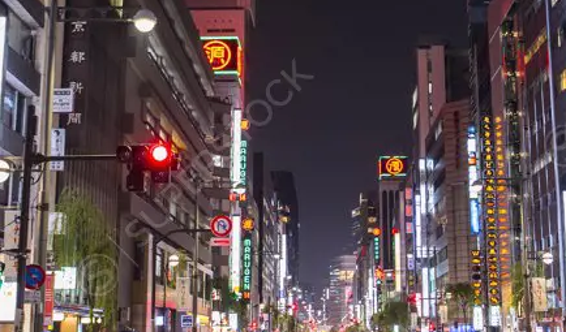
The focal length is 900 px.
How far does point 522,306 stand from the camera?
244ft

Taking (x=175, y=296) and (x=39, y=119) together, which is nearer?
(x=39, y=119)

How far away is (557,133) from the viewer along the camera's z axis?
66288 mm

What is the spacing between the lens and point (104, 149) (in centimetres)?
5474

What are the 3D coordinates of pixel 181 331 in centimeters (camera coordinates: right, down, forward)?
(-789, 1297, 7074)

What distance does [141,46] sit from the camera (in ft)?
216

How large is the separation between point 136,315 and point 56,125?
19849 millimetres

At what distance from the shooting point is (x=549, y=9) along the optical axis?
68.3 metres

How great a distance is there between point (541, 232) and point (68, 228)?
47218mm

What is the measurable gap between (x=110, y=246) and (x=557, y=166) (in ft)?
124

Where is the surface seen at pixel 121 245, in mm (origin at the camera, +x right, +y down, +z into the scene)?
(-10691, 5288, 60153)

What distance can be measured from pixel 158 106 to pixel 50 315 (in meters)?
38.8

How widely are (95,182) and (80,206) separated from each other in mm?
16868

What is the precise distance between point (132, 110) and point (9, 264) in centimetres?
2298

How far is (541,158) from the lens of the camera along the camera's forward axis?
7260cm

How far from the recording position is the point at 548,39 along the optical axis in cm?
6853

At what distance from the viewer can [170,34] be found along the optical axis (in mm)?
78683

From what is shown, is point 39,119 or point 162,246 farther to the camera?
point 162,246

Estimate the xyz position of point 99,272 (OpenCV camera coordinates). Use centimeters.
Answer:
(-820, 479, 4059)

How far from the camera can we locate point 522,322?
248ft
